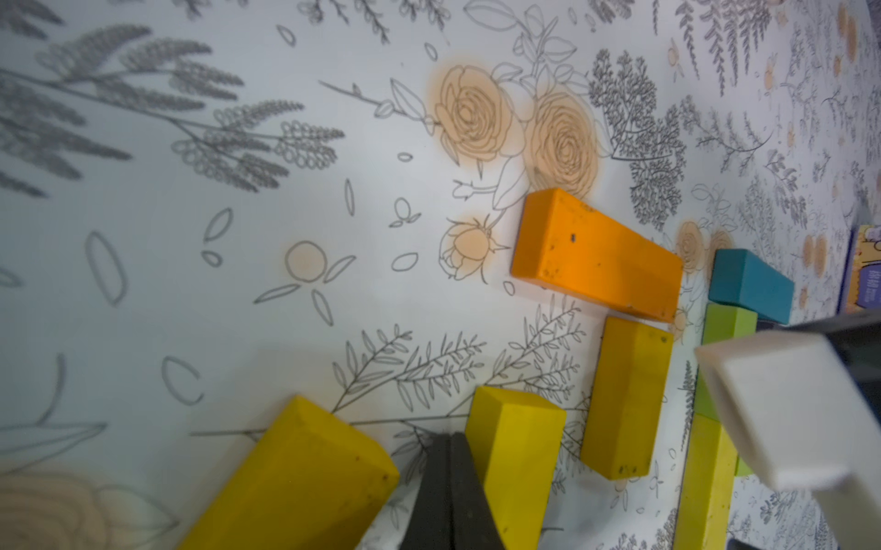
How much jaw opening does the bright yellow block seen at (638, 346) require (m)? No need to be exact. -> About 0.03 meters.
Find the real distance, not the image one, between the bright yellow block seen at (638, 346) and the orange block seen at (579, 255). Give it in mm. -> About 50 millimeters, straight-line.
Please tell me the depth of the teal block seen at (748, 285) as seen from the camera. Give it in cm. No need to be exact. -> I'd estimate 18 centimeters.
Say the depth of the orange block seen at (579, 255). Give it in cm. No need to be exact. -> It's 10 centimeters away.
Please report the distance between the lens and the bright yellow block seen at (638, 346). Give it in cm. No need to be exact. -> It's roughly 12 centimeters from the lens.
